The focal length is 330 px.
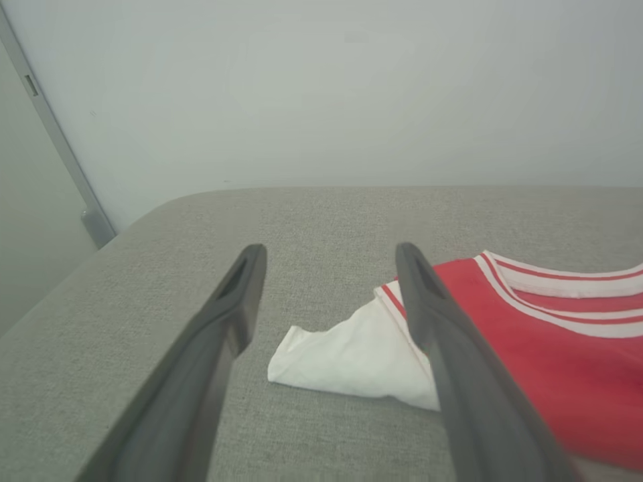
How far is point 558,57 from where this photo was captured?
16.99 inches

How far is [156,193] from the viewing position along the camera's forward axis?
0.742 m

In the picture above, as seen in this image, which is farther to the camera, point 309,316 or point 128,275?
point 128,275

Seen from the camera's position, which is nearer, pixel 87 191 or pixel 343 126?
pixel 343 126

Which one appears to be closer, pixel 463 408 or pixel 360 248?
pixel 463 408

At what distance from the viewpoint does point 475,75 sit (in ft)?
1.546

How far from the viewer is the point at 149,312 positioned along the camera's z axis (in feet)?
0.922

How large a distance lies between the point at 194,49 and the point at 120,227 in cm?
49.7

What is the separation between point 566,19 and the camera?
1.330 ft

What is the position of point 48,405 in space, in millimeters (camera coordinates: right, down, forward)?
(-184, 111, 225)

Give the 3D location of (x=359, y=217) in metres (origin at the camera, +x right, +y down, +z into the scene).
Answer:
(0.042, -0.027, 0.361)

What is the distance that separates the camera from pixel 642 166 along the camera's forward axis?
19.12 inches

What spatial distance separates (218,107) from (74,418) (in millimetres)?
520

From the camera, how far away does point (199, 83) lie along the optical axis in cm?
57.4

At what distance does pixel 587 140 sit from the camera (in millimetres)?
485

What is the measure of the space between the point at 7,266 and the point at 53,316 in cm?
44.9

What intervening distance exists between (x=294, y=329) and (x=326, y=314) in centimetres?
3.2
